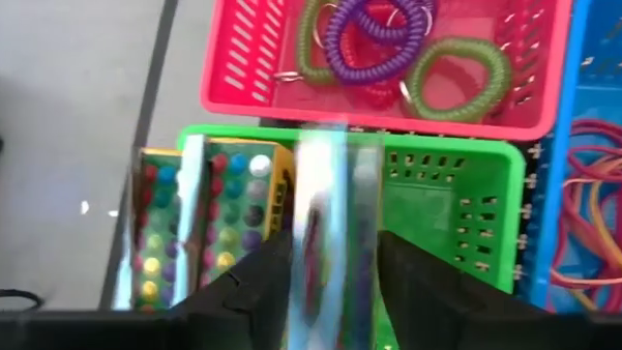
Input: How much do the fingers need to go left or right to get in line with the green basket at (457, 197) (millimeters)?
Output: Right: 69 mm.
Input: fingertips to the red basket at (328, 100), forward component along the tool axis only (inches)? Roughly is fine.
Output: 4 in.
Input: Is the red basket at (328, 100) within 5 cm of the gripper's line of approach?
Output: Yep.
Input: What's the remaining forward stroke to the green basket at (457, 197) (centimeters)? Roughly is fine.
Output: 6 cm.
